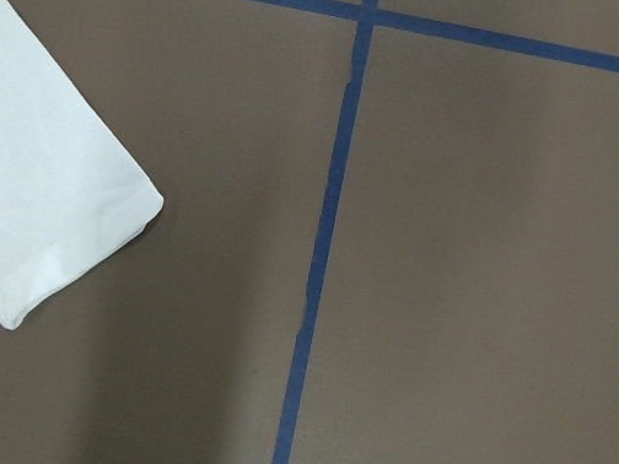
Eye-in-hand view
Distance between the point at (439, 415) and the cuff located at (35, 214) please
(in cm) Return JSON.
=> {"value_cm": 28.0}
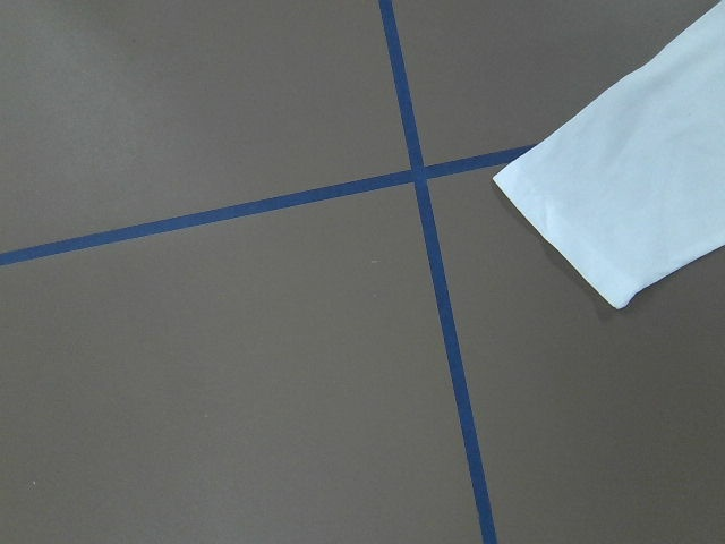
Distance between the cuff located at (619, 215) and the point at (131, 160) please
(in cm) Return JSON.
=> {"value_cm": 38.0}
